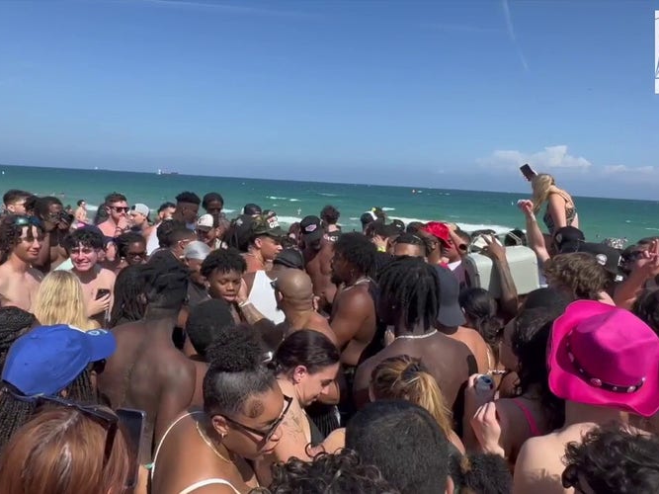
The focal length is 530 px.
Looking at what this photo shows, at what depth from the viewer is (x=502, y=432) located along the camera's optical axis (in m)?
2.20

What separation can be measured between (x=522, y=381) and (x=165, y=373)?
191 centimetres

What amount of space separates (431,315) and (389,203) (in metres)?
67.7

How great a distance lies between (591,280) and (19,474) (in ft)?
11.8

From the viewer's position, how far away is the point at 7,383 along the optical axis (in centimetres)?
196

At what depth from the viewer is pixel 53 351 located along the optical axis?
79.9 inches

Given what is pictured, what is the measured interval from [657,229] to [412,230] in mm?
50453

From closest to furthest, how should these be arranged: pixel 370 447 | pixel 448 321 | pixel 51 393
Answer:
1. pixel 370 447
2. pixel 51 393
3. pixel 448 321

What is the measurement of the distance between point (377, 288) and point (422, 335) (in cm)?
61

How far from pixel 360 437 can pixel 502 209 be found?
231 feet

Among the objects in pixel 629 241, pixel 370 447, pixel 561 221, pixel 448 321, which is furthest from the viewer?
pixel 629 241

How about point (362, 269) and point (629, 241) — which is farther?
point (629, 241)

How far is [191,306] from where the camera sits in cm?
391

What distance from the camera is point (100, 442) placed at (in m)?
1.49

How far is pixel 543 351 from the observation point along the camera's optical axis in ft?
7.76

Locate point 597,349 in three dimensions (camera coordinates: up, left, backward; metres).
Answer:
(-0.36, -0.95, -1.90)

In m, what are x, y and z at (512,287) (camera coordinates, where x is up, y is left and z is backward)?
(-0.37, -1.68, -4.92)

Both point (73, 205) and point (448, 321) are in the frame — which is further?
point (73, 205)

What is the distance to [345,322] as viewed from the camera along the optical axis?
401 cm

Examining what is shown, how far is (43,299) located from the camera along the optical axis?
3.16 metres

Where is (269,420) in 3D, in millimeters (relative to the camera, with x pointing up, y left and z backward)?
(-641, 224, -1936)

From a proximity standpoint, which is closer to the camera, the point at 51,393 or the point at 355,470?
the point at 355,470

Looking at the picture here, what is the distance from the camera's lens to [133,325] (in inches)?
125
